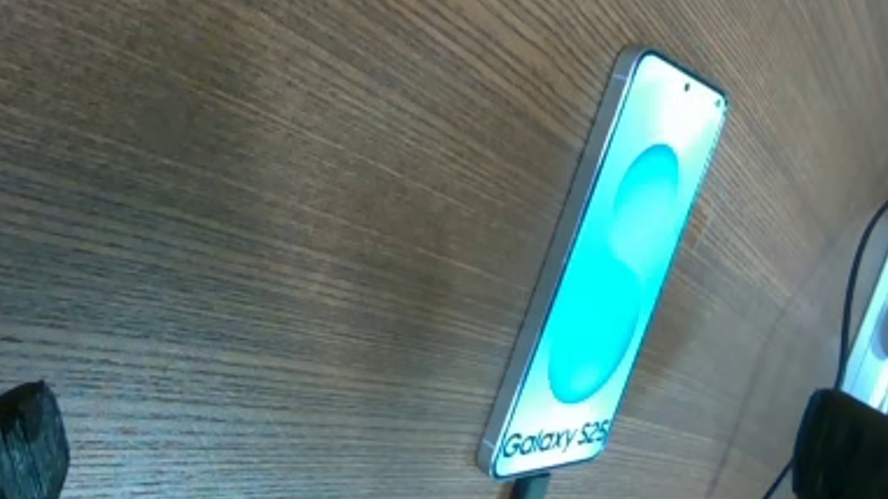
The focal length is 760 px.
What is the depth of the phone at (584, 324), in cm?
25.3
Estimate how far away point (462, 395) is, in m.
0.227
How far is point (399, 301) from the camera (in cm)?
19.5
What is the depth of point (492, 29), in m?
0.191
